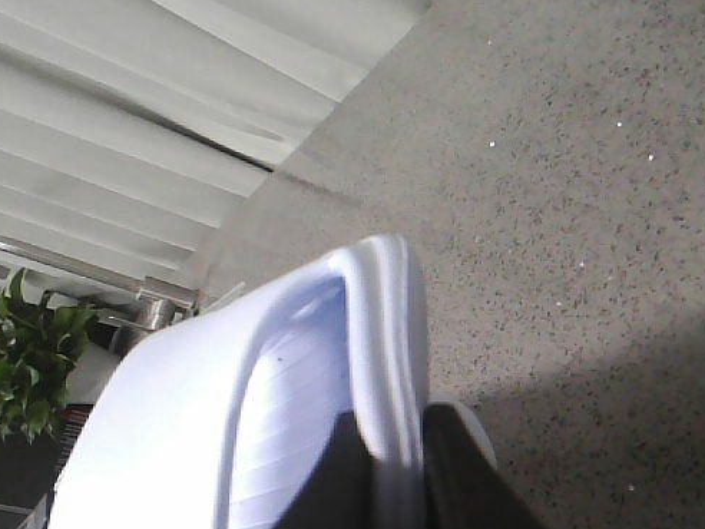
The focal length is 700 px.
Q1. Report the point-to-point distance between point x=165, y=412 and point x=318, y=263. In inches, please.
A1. about 2.0 inches

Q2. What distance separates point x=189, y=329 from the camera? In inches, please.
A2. about 7.0 inches

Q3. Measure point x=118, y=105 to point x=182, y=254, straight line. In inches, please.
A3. about 19.3 inches

